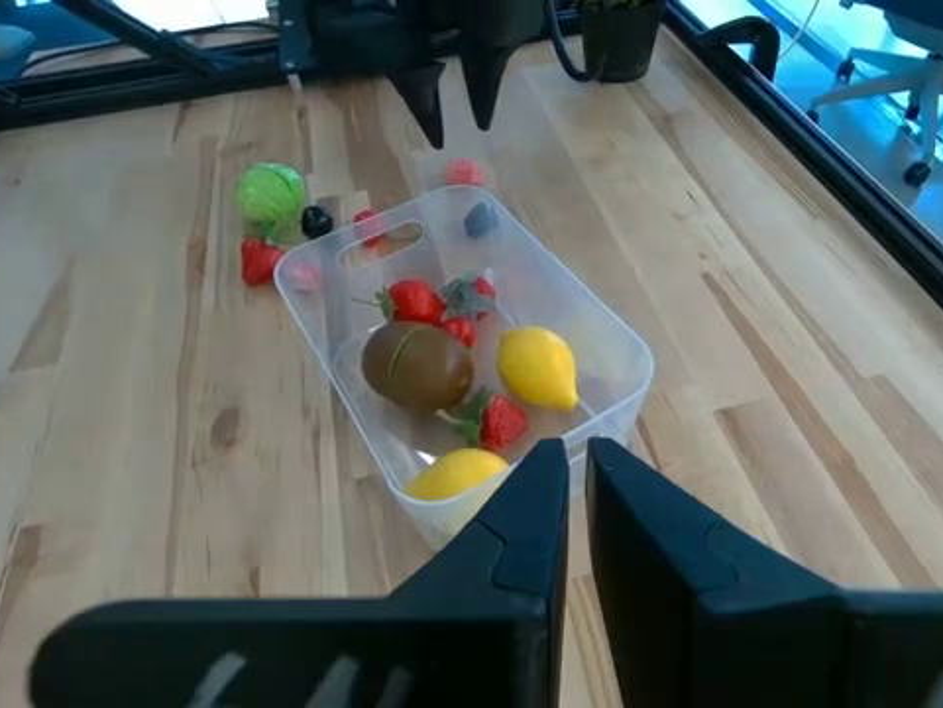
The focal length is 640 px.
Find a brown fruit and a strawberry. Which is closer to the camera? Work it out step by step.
Brown fruit: pixel (415, 362), depth ≈ 35.5 cm
Strawberry: pixel (258, 254), depth ≈ 46.5 cm
Comparison: 35.5 < 46.5
Answer: brown fruit
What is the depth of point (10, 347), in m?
0.445
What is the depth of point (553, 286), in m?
0.377
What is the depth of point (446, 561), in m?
0.065
